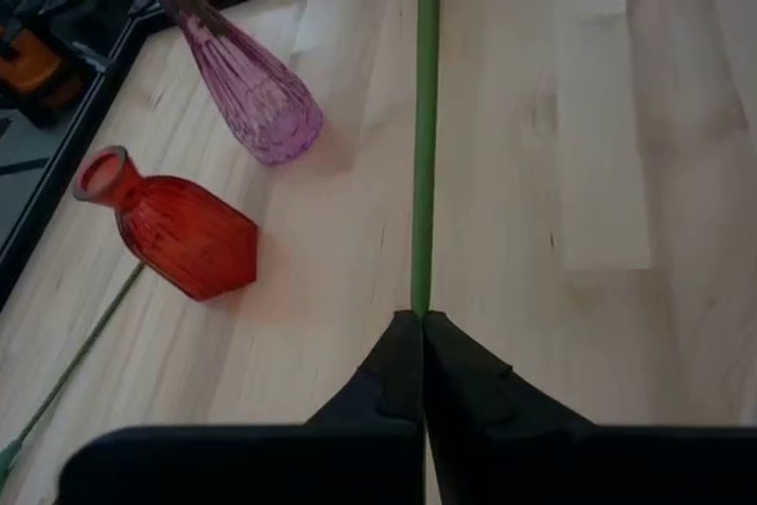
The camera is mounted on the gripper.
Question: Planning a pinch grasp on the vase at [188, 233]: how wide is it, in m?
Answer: 0.058 meters

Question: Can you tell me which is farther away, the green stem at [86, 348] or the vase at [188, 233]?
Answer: the green stem

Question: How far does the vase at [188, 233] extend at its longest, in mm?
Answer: 118 millimeters

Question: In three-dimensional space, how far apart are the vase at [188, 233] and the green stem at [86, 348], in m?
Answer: 0.151 meters

